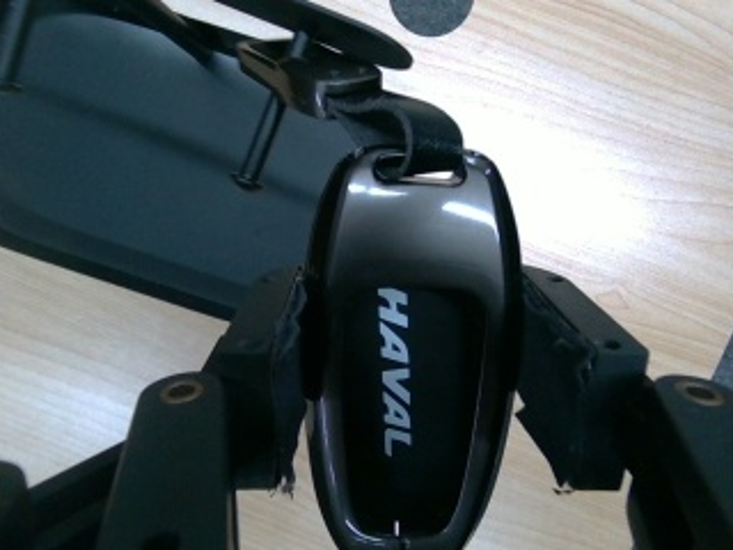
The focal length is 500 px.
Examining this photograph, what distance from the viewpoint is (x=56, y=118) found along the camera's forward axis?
0.30 m

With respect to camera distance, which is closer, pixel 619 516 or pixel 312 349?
pixel 312 349

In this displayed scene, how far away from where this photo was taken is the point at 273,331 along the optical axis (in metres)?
0.08

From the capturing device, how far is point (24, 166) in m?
0.30

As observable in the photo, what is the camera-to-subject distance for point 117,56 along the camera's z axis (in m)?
0.29

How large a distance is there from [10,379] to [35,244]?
0.09 m

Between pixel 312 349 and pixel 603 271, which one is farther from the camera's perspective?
pixel 603 271

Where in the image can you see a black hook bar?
(308, 28)

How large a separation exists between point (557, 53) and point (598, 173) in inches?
2.94

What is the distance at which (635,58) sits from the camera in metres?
0.29

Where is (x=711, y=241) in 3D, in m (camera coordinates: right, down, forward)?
(0.212, -0.020, 0.305)

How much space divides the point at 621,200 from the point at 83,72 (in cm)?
33.5

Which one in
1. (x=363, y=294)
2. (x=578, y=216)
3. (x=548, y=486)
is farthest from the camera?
(x=548, y=486)

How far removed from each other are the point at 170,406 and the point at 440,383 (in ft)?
0.16

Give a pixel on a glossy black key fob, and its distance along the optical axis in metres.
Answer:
(418, 228), 0.088 metres

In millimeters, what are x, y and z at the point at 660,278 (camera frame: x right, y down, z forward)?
(182, 2, 307)

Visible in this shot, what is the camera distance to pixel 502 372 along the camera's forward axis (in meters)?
0.09

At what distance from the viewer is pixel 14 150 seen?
304mm

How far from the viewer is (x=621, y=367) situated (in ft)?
0.24
